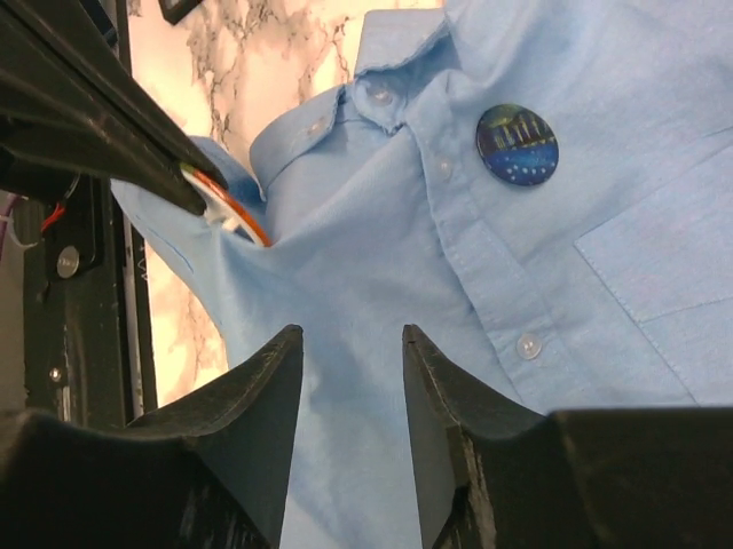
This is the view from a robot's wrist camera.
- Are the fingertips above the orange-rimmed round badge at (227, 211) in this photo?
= nope
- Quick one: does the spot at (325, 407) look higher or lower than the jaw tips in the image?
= lower
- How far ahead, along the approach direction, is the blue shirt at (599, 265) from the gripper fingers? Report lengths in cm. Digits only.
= 5.5
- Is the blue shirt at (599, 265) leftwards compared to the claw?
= nope
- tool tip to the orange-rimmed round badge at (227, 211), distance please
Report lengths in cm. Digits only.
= 5.7
